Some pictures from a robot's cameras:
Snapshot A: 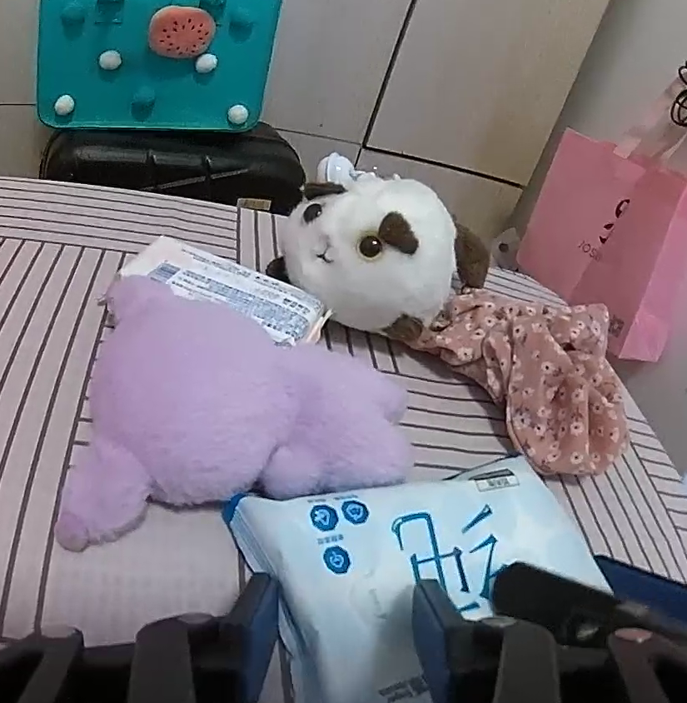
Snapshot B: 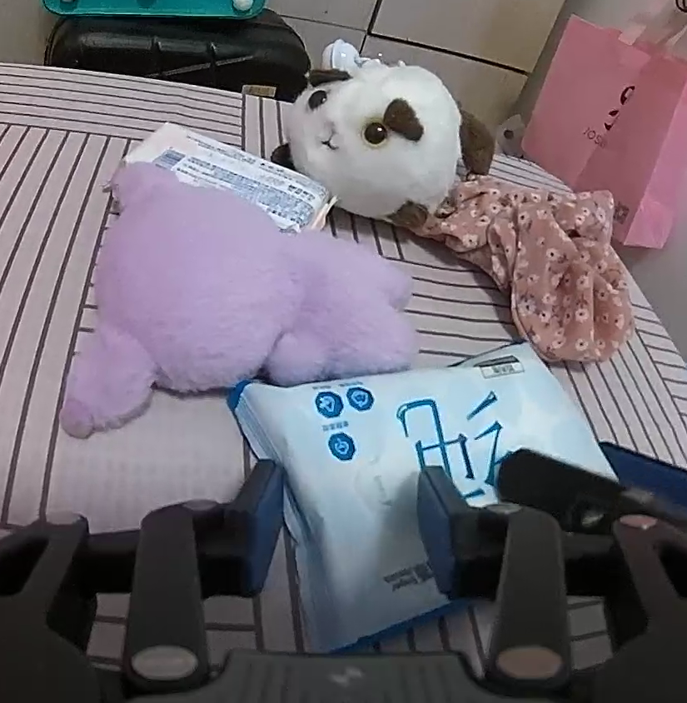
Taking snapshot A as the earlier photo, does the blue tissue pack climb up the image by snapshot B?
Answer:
yes
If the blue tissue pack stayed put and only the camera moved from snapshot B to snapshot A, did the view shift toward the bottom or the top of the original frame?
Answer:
the top
